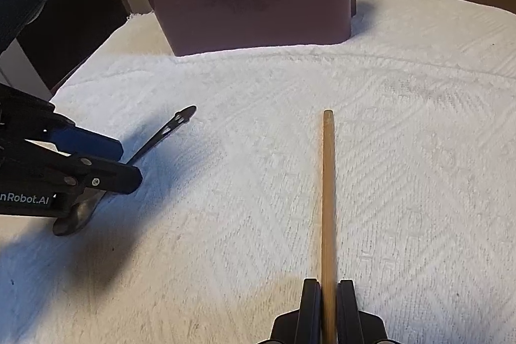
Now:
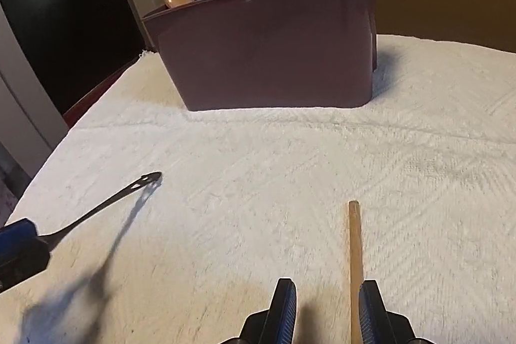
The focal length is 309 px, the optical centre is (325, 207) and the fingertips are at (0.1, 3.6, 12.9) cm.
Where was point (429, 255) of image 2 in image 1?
[404, 160]
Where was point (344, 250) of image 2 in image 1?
[320, 154]
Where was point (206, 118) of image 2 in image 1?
[193, 60]
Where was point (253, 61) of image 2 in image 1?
[238, 4]
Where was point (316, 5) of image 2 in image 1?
out of view
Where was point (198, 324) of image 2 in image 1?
[178, 233]
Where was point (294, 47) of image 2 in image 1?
out of view
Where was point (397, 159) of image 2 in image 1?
[373, 81]
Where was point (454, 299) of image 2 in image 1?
[431, 200]
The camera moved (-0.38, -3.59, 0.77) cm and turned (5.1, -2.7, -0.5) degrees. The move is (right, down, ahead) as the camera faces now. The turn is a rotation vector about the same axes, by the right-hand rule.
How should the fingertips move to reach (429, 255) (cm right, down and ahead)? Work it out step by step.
Same point in image 1: (404, 160)
Lens distortion: small
With the camera's turn undone = (404, 160) rotated by (-5.1, 2.7, 0.5) degrees = (419, 188)
Shift in y = 188 − 255 = -67 px
Pixels from centre = 188 − 207 = -19 px
Depth = (focal length × move down − pixels from centre × move ahead) ÷ shift = (309 × (-3.59) − (-19) × 0.77) ÷ (-67) = (-1109.31 − (-14.63)) ÷ (-67) = -1094.68 ÷ (-67) = 16.3 cm
Right of the camera ≈ 5.8 cm
Down from the camera ≈ 2.7 cm
Offset = (right, down, depth) − fingertips = (5.8, 2.7, 16.3) − (0.1, 3.6, 12.9) = (5.7, -0.9, 3.4) cm
Would the fingertips close on that exact spot? no
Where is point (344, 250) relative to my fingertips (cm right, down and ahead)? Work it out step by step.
Same point in image 1: (320, 154)
Lens distortion: small
With the camera's turn undone = (320, 154) rotated by (-5.1, 2.7, 0.5) degrees = (335, 182)
Shift in y = 182 − 250 = -68 px
Pixels from centre = 182 − 207 = -25 px
Depth = (focal length × move down − pixels from centre × move ahead) ÷ shift = (309 × (-3.59) − (-25) × 0.77) ÷ (-68) = (-1109.31 − (-19.25)) ÷ (-68) = -1090.06 ÷ (-68) = 16.0 cm
Right of the camera = (x − centre x) × depth ÷ focal length = (344 − 325) × 16.0 ÷ 309 = 1.0 cm
Down from the camera = (y − centre y) × depth ÷ focal length = (250 − 207) × 16.0 ÷ 309 = 2.2 cm
Offset = (right, down, depth) − fingertips = (1.0, 2.2, 16.0) − (0.1, 3.6, 12.9) = (0.9, -1.4, 3.1) cm
Would the fingertips close on that exact spot? no
